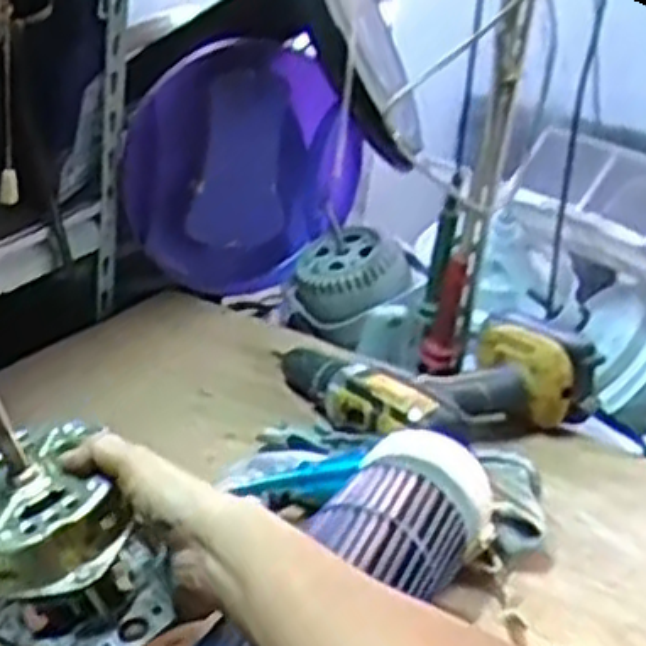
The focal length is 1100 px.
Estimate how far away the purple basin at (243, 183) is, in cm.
113.0
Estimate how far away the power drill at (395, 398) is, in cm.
91.7
